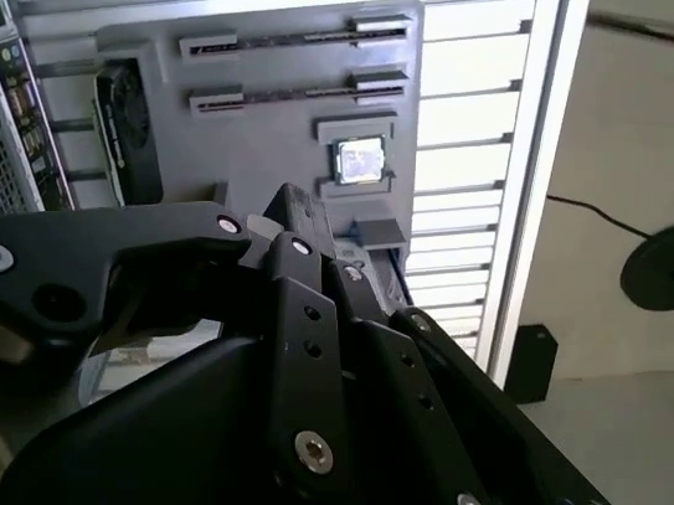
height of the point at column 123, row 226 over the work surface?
26.6 centimeters

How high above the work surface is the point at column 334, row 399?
29.7 centimeters

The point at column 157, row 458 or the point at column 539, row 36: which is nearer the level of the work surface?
The point at column 539, row 36

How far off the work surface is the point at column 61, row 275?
28.6 centimeters

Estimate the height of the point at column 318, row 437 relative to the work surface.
30.4 centimeters

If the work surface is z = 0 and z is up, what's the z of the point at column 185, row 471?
30.9 centimeters

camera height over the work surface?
34.7 centimeters

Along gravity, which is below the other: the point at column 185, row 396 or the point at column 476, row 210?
The point at column 476, row 210

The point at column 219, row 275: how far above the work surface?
25.7 centimeters

